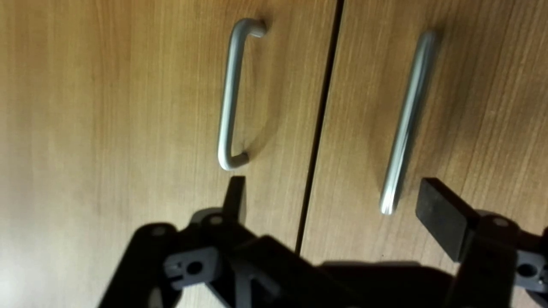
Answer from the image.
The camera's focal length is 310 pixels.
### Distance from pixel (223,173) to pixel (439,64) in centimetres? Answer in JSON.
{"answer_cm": 16.7}

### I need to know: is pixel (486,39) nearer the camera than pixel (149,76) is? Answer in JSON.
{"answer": true}

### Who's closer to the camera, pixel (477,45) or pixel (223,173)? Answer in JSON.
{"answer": "pixel (477,45)"}

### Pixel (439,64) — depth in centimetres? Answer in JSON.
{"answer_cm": 18.5}

